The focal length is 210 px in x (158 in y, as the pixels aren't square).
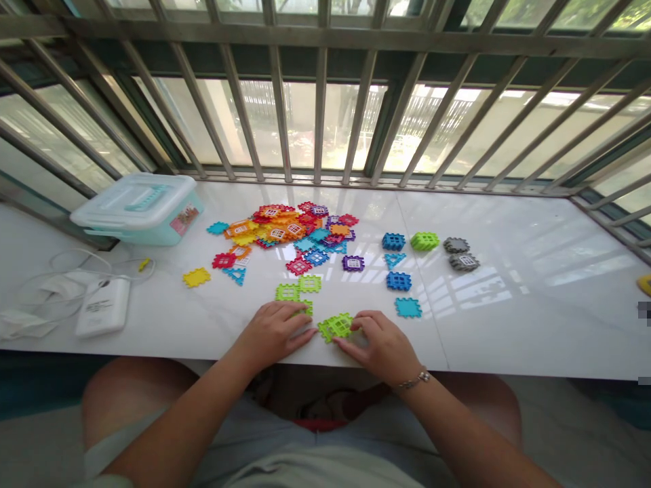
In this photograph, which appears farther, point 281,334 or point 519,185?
point 519,185

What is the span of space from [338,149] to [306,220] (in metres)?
7.171

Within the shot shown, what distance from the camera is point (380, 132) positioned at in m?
0.623

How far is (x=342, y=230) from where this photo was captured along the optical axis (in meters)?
0.572

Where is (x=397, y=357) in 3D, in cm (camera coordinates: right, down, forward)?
(11.1, 23.2, 32.2)

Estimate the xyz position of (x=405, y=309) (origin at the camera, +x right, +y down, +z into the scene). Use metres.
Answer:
(0.168, 0.184, 0.445)

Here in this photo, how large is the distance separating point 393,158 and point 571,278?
3.659 meters

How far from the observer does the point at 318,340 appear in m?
0.392

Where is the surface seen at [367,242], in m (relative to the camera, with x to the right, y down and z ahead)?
(0.231, -0.010, 1.160)

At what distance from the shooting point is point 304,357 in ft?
1.196

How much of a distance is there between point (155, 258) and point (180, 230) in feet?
0.359

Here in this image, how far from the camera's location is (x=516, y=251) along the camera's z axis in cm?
102.6

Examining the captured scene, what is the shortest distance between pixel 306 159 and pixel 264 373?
4201 mm

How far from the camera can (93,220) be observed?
16.14 inches

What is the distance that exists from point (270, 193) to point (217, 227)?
0.945ft

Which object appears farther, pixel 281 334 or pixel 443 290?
pixel 443 290

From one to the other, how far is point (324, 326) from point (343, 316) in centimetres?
4.5

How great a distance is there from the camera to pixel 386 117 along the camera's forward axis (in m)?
0.585

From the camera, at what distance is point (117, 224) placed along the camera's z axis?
41.0cm

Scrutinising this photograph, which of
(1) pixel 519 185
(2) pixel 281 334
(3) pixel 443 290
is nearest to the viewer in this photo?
(2) pixel 281 334

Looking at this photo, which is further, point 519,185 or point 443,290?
point 443,290

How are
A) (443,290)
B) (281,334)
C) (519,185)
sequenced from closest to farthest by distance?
1. (281,334)
2. (519,185)
3. (443,290)

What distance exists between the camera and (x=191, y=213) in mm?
571
